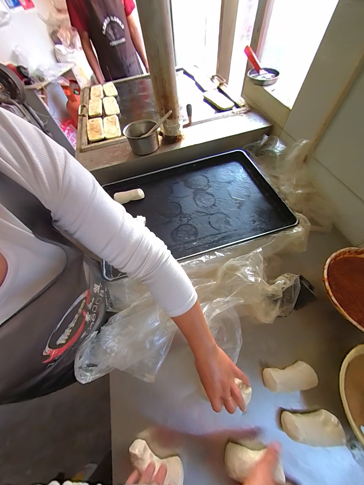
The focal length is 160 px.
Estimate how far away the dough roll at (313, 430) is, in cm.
32.1
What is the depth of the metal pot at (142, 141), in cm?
63.9
